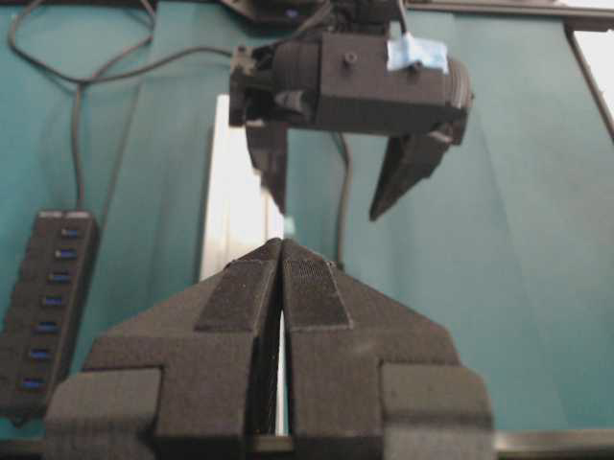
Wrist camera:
So how far away from us is the spot at pixel (488,265) in this picture?
Answer:
About 47.3 centimetres.
The spot at pixel (591,331) — depth?
Answer:
About 44.4 centimetres.
Let me check the distance from the spot at pixel (574,216) to the spot at pixel (59,86).
Answer:
About 48.1 centimetres.
Quick sanity check: the spot at pixel (574,216) more than 110 centimetres out from the camera? Answer yes or no.
Answer:
No.
Camera distance of the spot at pixel (299,216)?
Answer:
About 49.5 centimetres.
